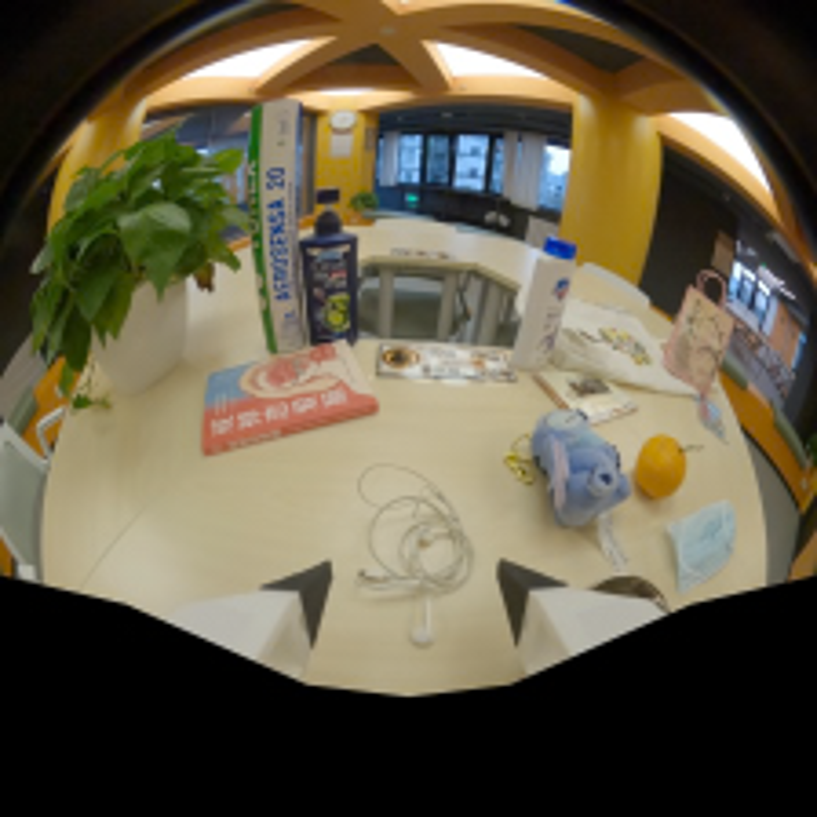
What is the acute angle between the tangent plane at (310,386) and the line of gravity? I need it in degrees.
88
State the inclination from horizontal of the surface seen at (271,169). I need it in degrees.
87
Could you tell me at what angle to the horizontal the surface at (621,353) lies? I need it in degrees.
4
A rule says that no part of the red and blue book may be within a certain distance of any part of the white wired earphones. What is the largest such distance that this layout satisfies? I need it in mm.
86
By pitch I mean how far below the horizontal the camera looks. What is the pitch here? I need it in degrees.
42
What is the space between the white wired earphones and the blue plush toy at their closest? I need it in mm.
72
